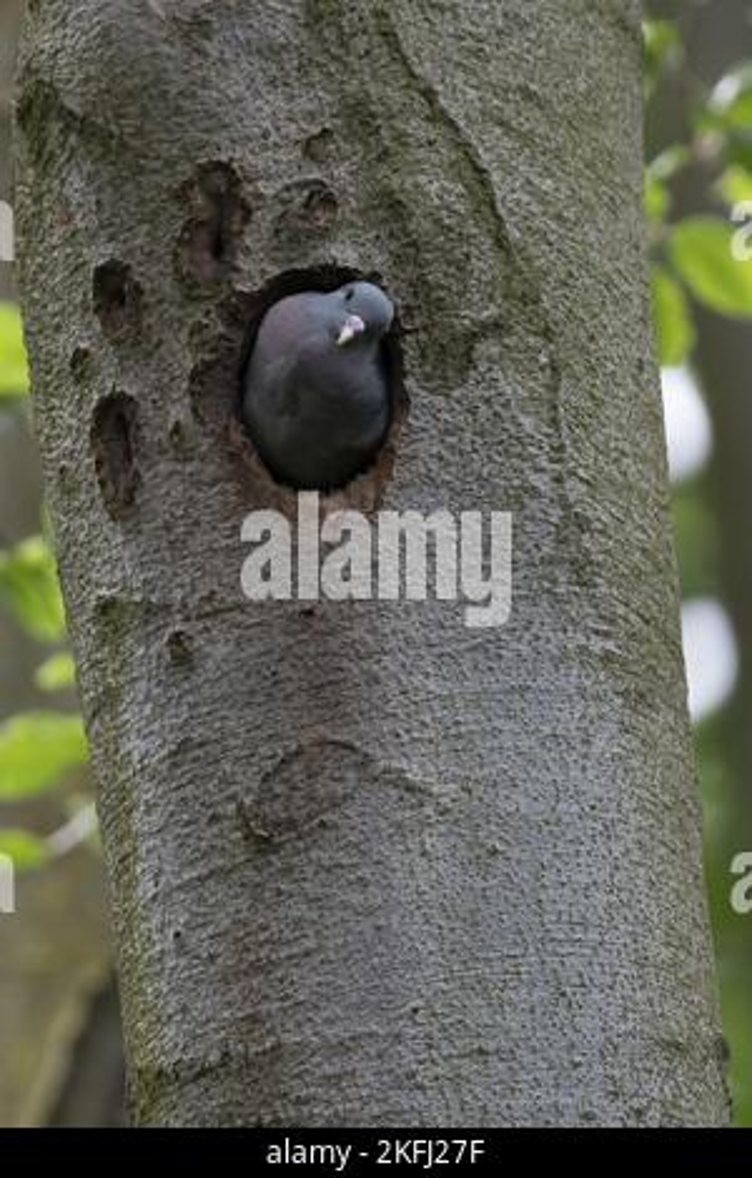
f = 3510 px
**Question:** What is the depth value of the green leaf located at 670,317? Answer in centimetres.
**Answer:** 222.1

